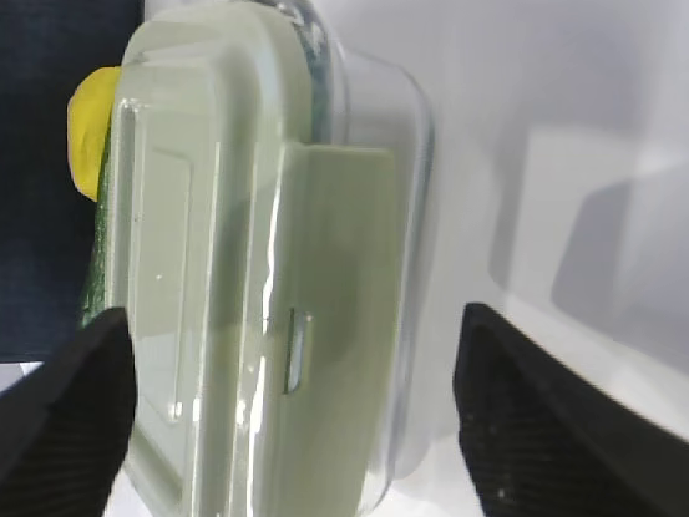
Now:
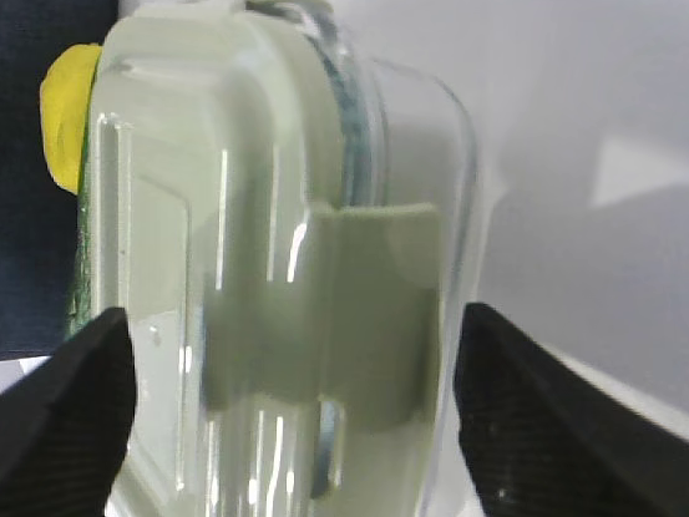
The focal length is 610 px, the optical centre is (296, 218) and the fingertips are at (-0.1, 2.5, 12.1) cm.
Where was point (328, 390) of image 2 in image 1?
[299, 303]
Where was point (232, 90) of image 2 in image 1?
[227, 60]
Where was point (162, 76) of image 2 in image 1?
[173, 60]
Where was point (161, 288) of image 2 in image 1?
[166, 242]
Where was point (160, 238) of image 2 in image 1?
[167, 199]
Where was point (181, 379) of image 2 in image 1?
[180, 316]
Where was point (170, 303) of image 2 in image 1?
[173, 253]
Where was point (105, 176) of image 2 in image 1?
[123, 153]
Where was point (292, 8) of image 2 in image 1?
[280, 1]
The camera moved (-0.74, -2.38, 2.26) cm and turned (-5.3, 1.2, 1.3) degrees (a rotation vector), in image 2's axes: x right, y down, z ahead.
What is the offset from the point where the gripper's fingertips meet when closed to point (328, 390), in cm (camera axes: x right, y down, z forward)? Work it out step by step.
Match in image 1: (299, 303)
Lens distortion: small
With the camera's turn undone = (299, 303) rotated by (5.3, -1.2, -1.3) degrees = (288, 246)
Disparity in y = 246 - 390 = -144 px
Pixels from centre = 246 - 218 = 28 px
Depth = (focal length * move down - pixels from centre * move ahead) / disparity = (610 * (-2.38) - 28 * 2.26) / (-144) = (-1451.8 - 63.28) / (-144) = -1515.08 / (-144) = 10.5 cm
Right of the camera = (x - centre x) * depth / focal length = (328 - 296) * 10.5 / 610 = 0.6 cm
Down from the camera = (y - centre y) * depth / focal length = (390 - 218) * 10.5 / 610 = 3.0 cm
From the fingertips = (right, down, depth) - fingertips = (0.6, 3.0, 10.5) - (-0.1, 2.5, 12.1) = (0.7, 0.5, -1.6) cm
If I closed now, would that point be between the fingertips? yes
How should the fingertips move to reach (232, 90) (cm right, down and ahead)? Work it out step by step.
Match in image 1: (227, 60)
Lens distortion: small
With the camera's turn undone = (227, 60) rotated by (5.3, -1.2, -1.3) degrees = (207, -1)
Disparity in y = -1 - 90 = -91 px
Pixels from centre = -1 - 218 = -219 px
Depth = (focal length * move down - pixels from centre * move ahead) / disparity = (610 * (-2.38) - (-219) * 2.26) / (-91) = (-1451.8 - (-494.94)) / (-91) = -956.86 / (-91) = 10.5 cm
Right of the camera = (x - centre x) * depth / focal length = (232 - 296) * 10.5 / 610 = -1.1 cm
Down from the camera = (y - centre y) * depth / focal length = (90 - 218) * 10.5 / 610 = -2.2 cm
From the fingertips = (right, down, depth) - fingertips = (-1.1, -2.2, 10.5) - (-0.1, 2.5, 12.1) = (-1.0, -4.7, -1.6) cm
If I closed now, would that point be between the fingertips? no
